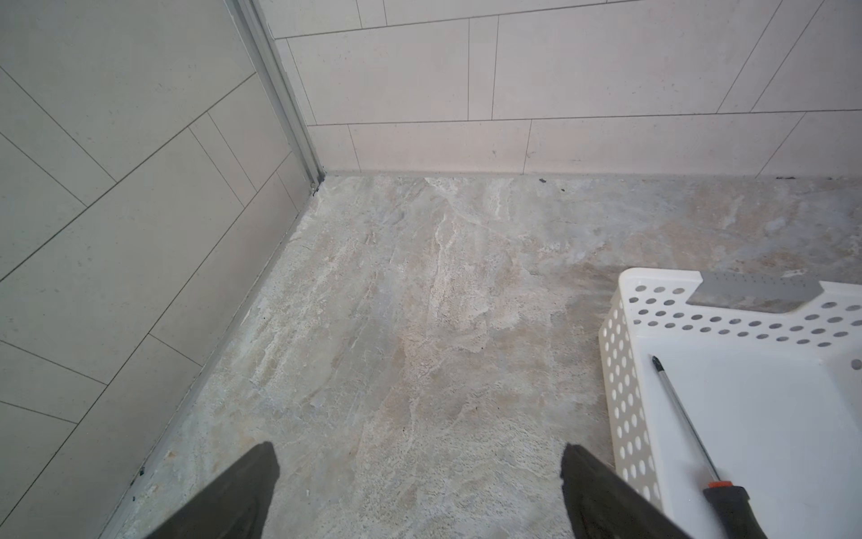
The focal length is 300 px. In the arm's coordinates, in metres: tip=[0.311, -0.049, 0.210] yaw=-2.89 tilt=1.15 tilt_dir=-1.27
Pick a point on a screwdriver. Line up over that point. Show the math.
Screwdriver: at (725, 497)
Spot straight below the gripper: (444, 512)
Offset right in the picture ≈ 0.215 m
Offset up in the picture ≈ 0.005 m
Picture right, in the arm's axes = (cos(yaw), sin(yaw)) = (cos(-2.89), sin(-2.89)) = (-0.969, -0.249)
Picture up, in the arm's axes = (-sin(yaw), cos(yaw)) = (0.249, -0.969)
Move = offset right * picture right + offset up * picture up = 0.215 * (-0.969, -0.249) + 0.005 * (0.249, -0.969) = (-0.207, -0.058) m
Target = tip + move = (0.311, -0.049) + (-0.207, -0.058) = (0.104, -0.107) m
Distance to move = sqrt((-0.207)^2 + (-0.058)^2) = 0.215 m
Already lined up (within 0.02 m)? 0.215 >= 0.02, so no
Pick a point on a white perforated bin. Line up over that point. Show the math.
White perforated bin: at (764, 373)
Spot straight below the gripper: (444, 512)
Offset right in the picture ≈ 0.301 m
Offset up in the picture ≈ 0.092 m
Picture right, in the arm's axes = (cos(yaw), sin(yaw)) = (cos(-2.89), sin(-2.89)) = (-0.969, -0.249)
Picture up, in the arm's axes = (-sin(yaw), cos(yaw)) = (0.249, -0.969)
Move = offset right * picture right + offset up * picture up = 0.301 * (-0.969, -0.249) + 0.092 * (0.249, -0.969) = (-0.269, -0.164) m
Target = tip + move = (0.311, -0.049) + (-0.269, -0.164) = (0.042, -0.213) m
Distance to move = sqrt((-0.269)^2 + (-0.164)^2) = 0.315 m
Already lined up (within 0.02 m)? 0.315 >= 0.02, so no
